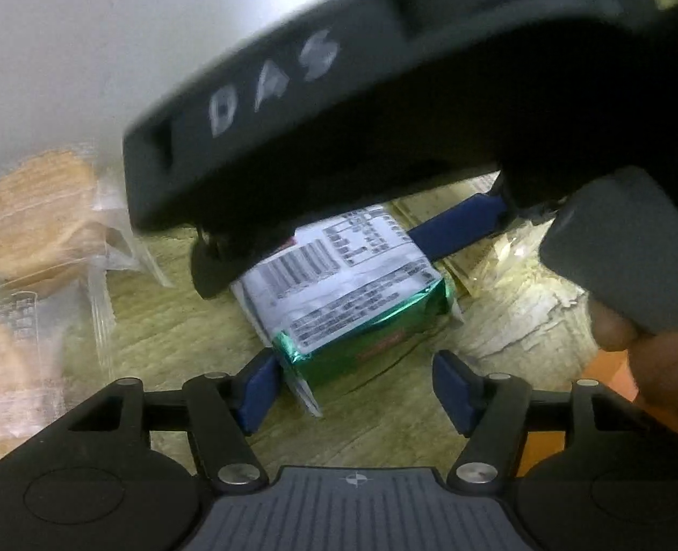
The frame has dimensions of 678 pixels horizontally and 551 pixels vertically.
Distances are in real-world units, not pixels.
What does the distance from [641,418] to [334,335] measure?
105mm

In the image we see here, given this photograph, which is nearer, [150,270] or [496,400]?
[496,400]

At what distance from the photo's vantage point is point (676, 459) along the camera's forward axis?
0.05m

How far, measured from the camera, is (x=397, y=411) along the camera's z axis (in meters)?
0.17

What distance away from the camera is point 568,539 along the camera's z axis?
0.136 ft

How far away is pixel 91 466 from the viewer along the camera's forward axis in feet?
0.19

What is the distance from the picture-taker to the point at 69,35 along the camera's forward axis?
0.14 m

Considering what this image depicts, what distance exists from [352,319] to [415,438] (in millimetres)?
61

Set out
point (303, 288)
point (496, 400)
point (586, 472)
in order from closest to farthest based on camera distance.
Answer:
point (586, 472)
point (496, 400)
point (303, 288)

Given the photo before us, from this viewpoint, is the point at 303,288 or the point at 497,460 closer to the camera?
the point at 497,460

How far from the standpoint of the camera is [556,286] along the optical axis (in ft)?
0.72

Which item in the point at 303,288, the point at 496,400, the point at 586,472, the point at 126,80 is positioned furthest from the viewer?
the point at 126,80

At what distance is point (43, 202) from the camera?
14.4 centimetres

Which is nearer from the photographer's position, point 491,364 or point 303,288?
point 303,288

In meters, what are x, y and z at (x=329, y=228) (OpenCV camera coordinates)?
(-0.004, -0.020, 0.170)

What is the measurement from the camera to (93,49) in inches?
5.99

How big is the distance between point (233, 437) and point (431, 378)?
0.12 m

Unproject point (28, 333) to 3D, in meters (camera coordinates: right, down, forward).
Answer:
(-0.113, 0.022, 0.114)

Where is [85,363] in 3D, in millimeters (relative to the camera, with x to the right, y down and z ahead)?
(-98, 35, 131)

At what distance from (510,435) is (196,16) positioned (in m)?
0.23

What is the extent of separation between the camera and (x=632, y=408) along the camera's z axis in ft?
0.23

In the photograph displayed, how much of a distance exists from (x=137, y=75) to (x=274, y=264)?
0.14 m

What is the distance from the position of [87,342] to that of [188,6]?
0.550ft
